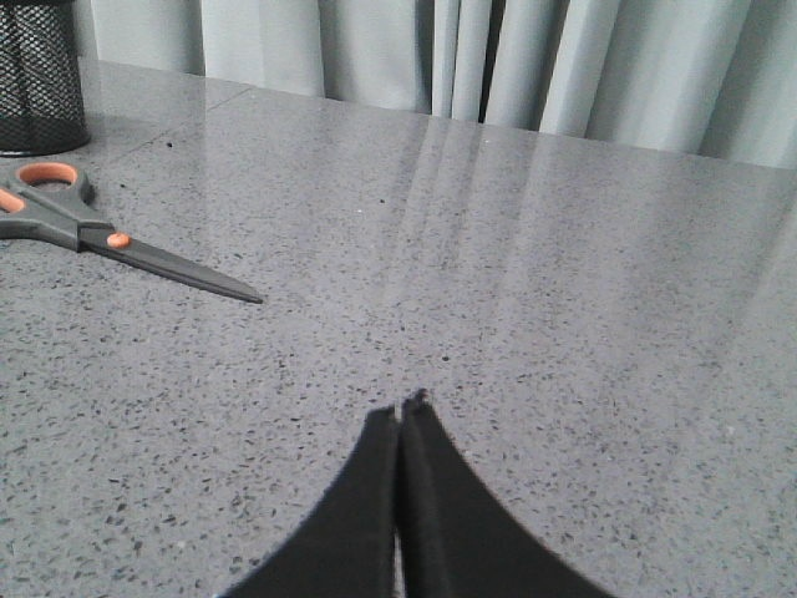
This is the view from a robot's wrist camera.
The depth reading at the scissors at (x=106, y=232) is 30.9cm.
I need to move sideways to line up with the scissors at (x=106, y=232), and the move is 14.7cm left.
